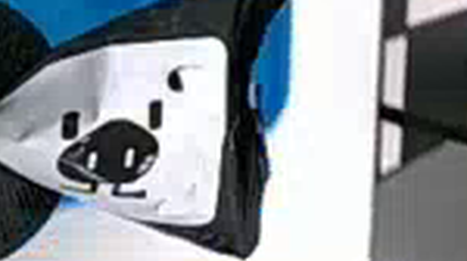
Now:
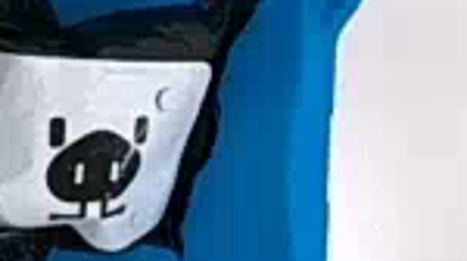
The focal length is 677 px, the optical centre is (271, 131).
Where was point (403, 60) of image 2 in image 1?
out of view
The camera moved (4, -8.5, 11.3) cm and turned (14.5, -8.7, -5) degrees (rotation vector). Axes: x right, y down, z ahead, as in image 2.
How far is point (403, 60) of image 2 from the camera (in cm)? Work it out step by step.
Match in image 1: out of view, so can't triangulate
Estimated depth ≈ 29.9 cm
